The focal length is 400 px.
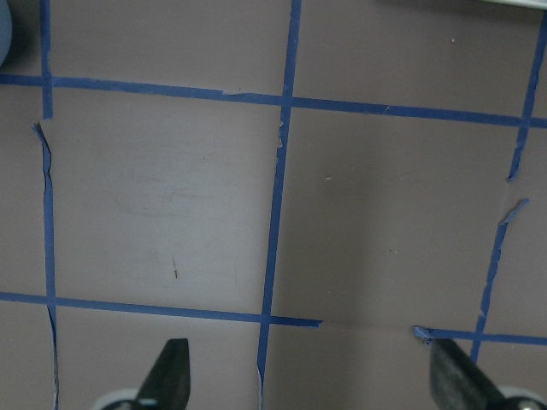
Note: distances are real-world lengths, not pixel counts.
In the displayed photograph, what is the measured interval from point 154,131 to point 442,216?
1.014 ft

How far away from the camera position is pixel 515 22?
37.7cm

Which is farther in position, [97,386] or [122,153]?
[97,386]

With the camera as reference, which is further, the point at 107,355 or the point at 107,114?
the point at 107,355

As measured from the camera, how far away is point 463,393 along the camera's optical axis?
11.8cm

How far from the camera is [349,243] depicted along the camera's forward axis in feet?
1.389

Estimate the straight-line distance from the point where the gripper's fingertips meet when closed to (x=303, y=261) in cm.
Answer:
26.9

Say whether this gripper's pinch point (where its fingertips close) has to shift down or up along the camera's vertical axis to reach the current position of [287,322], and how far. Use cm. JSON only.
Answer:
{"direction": "down", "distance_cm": 7.2}

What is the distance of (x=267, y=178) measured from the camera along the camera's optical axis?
1.348 feet

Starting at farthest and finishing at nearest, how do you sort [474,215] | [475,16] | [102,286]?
[102,286] > [474,215] > [475,16]

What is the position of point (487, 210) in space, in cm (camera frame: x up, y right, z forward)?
(-0.4, 21.9, 40.9)

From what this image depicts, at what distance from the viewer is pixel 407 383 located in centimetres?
45.6

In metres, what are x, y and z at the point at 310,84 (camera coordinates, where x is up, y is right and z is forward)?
(0.121, 0.034, 0.391)

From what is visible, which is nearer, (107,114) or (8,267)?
(107,114)

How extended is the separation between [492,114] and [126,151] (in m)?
0.370

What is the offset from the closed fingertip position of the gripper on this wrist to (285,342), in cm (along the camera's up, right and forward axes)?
(-9.7, -0.2, 28.8)

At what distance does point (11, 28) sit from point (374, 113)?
0.352 metres

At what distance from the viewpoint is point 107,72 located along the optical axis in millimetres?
391

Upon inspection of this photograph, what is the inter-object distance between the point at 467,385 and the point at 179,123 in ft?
1.151

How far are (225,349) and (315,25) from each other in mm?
358

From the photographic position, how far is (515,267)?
42.1 cm

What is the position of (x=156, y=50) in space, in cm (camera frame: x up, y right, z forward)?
(15.2, -11.6, 38.7)

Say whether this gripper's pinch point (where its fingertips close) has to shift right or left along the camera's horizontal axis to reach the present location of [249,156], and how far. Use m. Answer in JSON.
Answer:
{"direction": "left", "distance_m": 0.040}

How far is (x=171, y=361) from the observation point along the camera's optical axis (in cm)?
12.7

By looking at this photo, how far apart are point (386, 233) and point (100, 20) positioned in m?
0.357

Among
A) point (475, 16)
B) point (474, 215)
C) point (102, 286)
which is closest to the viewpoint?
point (475, 16)

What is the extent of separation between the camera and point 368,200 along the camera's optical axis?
413 mm
